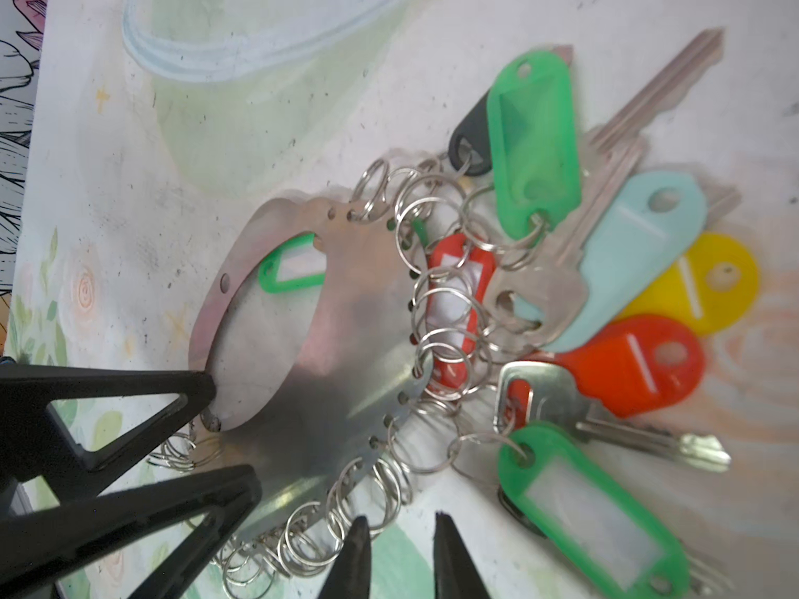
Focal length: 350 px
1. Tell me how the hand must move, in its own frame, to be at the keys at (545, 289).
right by 42 millimetres; up by 53 millimetres; forward by 32 millimetres
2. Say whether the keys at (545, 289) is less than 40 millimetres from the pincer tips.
no
